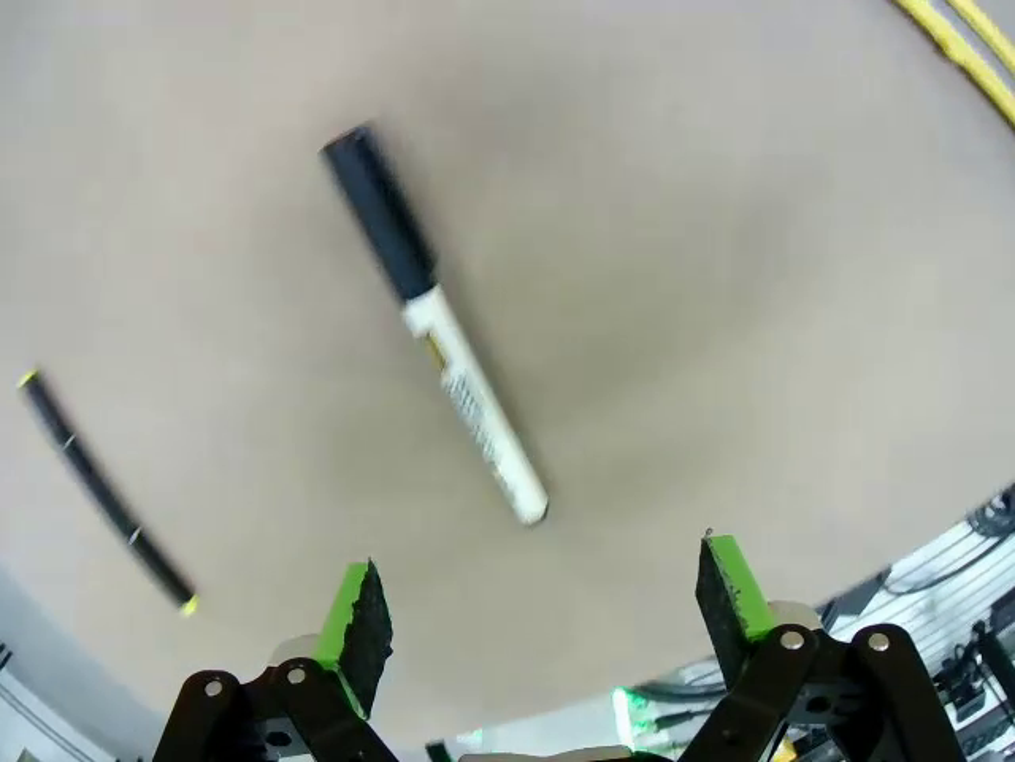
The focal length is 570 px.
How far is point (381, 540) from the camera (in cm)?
21.4
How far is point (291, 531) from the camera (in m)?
0.21
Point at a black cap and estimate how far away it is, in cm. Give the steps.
Pixel: (381, 215)
Opposite edges: (360, 225), (404, 203)
Size in the image = √((404 − 360)² + (225 − 203)²) = 49 px
Physical size ≈ 1.4 cm
Depth = focal length × physical size ÷ size in the image = 570 × 1.4 ÷ 49 = 16.3 cm
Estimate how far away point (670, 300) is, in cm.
16.9
